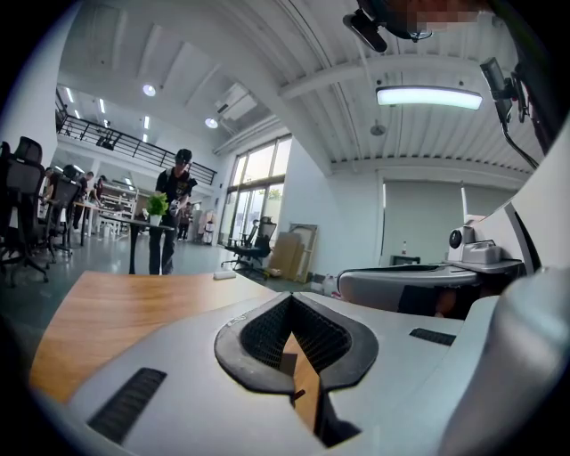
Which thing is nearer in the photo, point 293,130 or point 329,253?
point 293,130

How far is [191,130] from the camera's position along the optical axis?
12.709 feet

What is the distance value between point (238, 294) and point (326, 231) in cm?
219.3

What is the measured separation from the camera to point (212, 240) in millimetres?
4396

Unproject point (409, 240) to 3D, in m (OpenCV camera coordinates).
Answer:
(2.129, 0.243, 1.896)

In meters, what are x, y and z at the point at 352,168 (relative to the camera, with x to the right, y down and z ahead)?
(1.272, -1.162, 2.410)

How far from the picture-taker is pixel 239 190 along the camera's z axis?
14.867ft

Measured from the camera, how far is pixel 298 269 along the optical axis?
2.515 meters

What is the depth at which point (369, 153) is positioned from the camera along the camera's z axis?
6.957 feet

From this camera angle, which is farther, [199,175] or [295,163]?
[199,175]

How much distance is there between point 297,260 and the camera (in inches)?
101.78

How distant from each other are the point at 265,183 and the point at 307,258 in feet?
8.455

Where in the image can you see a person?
[175, 209]

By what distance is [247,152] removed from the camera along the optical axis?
488.6cm

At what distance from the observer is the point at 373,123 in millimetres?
1427

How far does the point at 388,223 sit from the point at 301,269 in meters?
1.850

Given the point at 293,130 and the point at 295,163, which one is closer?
the point at 293,130

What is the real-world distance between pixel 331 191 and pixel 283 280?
200.0 centimetres
